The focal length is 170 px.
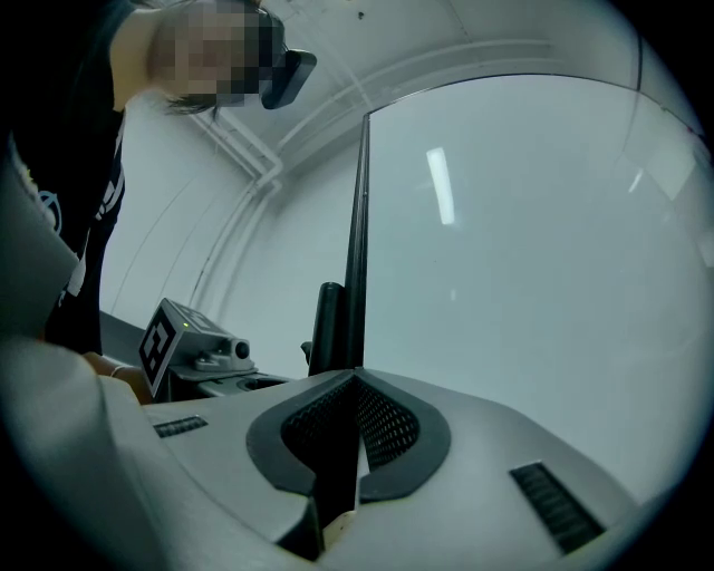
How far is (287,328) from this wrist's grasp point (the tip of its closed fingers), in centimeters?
88.0

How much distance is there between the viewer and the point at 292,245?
3.989 ft

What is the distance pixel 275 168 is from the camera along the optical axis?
51.06 inches

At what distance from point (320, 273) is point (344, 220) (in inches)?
14.57

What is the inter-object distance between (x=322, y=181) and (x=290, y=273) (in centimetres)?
103.7

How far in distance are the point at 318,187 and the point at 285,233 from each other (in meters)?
0.548

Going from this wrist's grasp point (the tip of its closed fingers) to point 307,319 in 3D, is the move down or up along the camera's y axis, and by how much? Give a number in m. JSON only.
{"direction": "down", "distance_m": 0.130}

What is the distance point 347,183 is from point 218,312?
4.534 ft

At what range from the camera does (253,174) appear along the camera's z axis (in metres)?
1.364

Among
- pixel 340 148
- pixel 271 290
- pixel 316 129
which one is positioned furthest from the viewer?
pixel 340 148

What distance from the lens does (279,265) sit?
3.918 ft

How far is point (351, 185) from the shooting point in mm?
1147

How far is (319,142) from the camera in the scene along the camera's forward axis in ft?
4.869

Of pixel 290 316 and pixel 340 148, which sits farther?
pixel 340 148

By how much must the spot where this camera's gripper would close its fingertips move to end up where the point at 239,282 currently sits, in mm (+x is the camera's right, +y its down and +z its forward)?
(-997, -58, 1150)

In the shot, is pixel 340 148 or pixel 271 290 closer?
pixel 271 290

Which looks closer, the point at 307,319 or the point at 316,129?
the point at 307,319

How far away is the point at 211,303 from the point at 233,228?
0.679 meters

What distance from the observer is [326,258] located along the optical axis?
93.7cm

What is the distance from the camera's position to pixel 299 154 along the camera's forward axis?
160.0 centimetres

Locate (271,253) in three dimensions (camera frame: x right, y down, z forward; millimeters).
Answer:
(-751, -259, 1363)

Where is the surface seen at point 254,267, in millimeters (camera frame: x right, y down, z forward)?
(-934, -148, 1387)

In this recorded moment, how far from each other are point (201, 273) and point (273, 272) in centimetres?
54.8

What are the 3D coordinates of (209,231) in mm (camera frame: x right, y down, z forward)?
(-1178, -412, 1048)

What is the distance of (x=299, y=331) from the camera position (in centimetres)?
81.5

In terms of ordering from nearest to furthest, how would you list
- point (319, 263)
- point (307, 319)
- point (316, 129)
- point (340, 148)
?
point (307, 319), point (319, 263), point (316, 129), point (340, 148)
